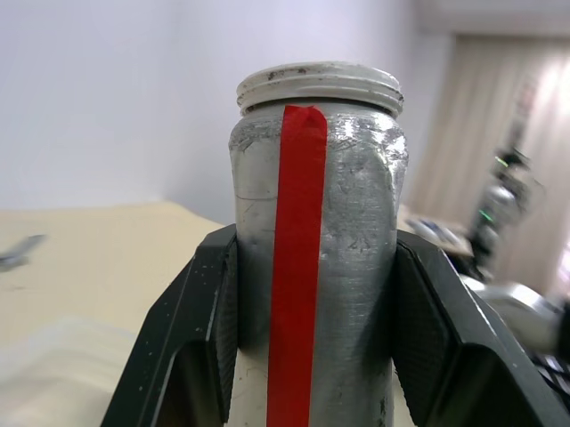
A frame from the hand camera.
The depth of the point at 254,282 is 8 centimeters.
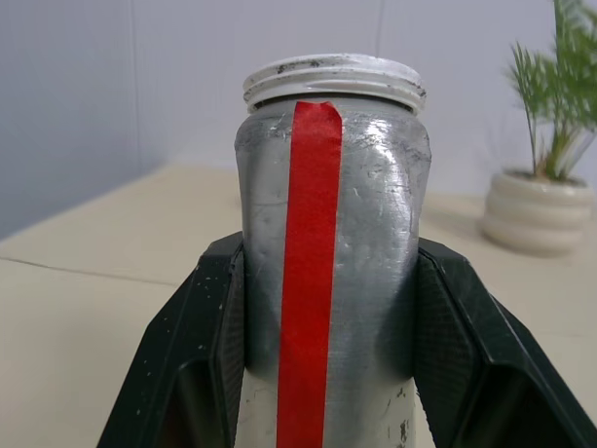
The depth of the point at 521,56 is 44 centimeters.
